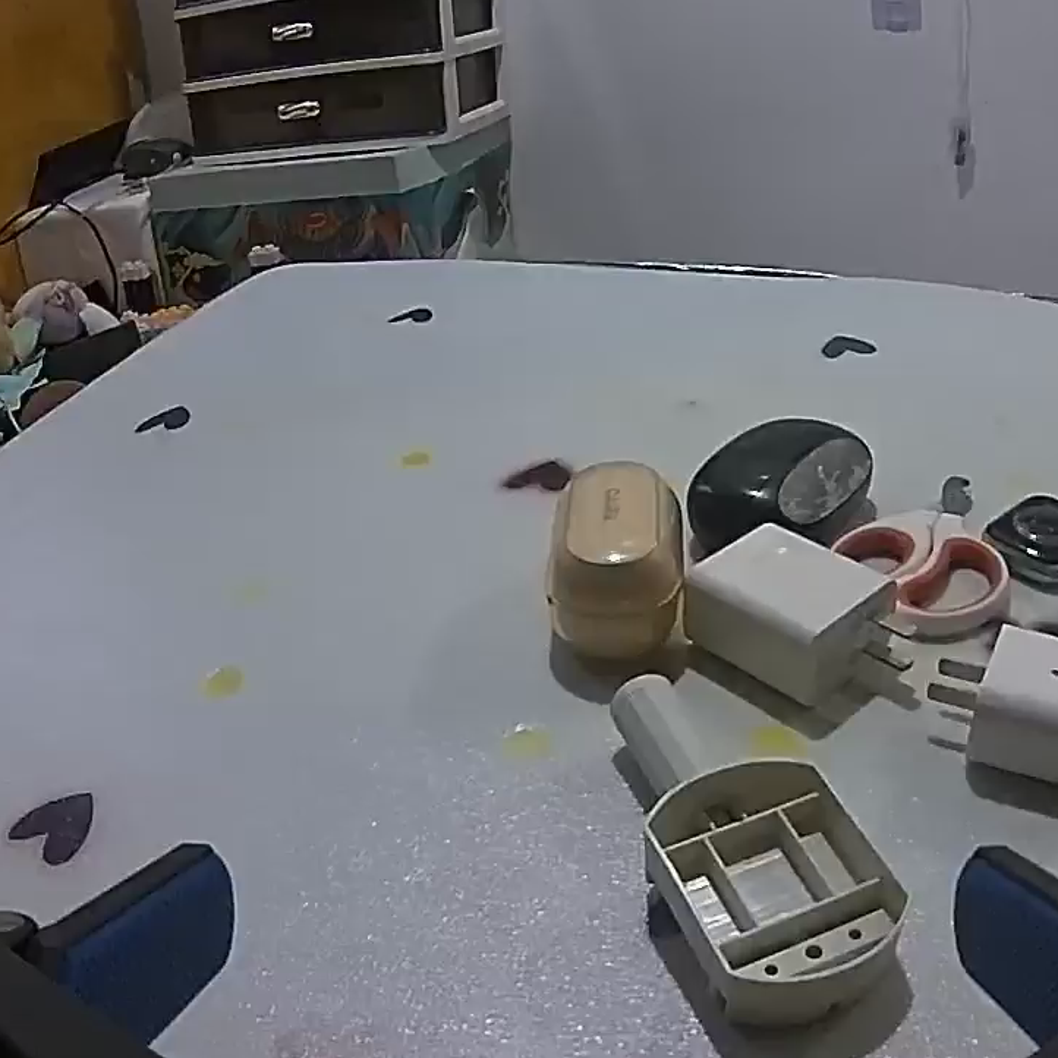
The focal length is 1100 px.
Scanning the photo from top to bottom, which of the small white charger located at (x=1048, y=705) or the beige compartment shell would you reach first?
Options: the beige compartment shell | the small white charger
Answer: the small white charger
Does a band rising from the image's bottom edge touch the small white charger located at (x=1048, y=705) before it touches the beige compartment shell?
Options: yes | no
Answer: no
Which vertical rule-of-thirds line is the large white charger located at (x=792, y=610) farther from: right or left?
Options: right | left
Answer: left
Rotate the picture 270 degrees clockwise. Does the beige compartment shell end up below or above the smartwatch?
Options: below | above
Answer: below
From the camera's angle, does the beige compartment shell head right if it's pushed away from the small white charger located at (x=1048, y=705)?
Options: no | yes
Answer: no
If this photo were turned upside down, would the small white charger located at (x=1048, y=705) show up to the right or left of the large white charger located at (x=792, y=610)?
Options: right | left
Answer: left
